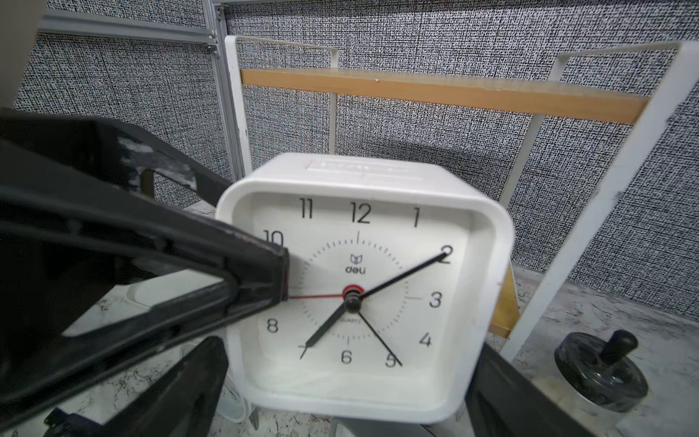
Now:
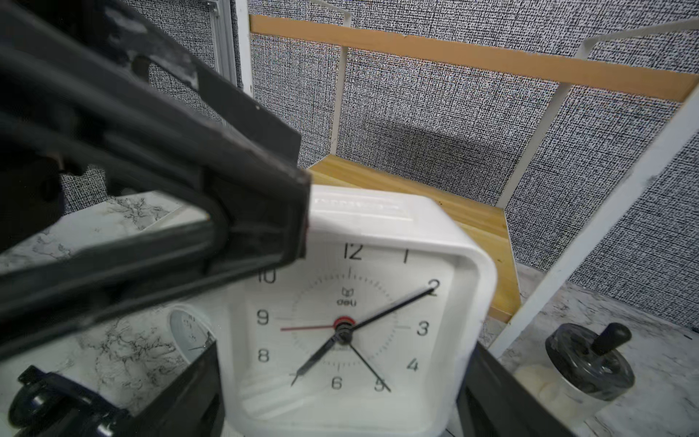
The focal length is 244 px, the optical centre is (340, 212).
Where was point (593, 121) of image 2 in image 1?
[586, 123]
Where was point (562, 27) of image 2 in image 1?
[543, 38]
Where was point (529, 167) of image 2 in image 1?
[527, 173]
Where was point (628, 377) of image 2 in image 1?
[641, 386]
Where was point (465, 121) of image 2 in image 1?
[458, 133]
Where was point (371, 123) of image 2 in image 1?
[368, 143]
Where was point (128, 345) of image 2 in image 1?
[144, 380]
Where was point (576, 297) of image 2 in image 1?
[590, 301]
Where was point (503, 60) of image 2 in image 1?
[468, 96]
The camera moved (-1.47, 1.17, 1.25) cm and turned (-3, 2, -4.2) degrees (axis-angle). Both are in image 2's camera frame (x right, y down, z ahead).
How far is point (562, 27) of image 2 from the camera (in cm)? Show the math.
In image 1: (543, 38)
Lens distortion: small, but non-square pixels can throw off triangulation
Depth by eye ≈ 40.1 cm
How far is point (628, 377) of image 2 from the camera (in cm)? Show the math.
In image 1: (641, 386)
Lens distortion: small, but non-square pixels can throw off triangulation
Depth by eye ≈ 23.6 cm
